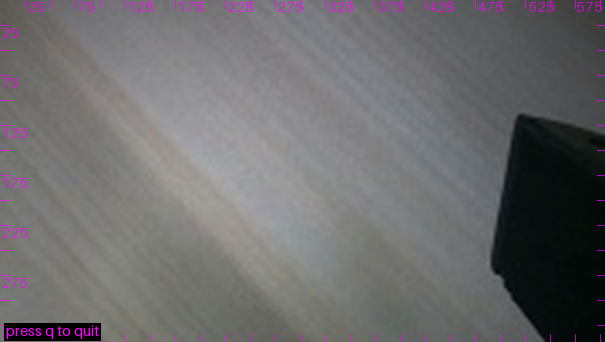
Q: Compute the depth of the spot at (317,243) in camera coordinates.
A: roughly 137 mm
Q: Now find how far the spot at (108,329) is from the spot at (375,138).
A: roughly 60 mm
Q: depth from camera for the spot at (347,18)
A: roughly 144 mm
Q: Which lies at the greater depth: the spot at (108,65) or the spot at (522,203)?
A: the spot at (108,65)
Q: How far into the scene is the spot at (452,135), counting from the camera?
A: roughly 144 mm
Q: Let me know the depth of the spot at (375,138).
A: roughly 141 mm
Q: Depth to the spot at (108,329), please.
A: roughly 129 mm
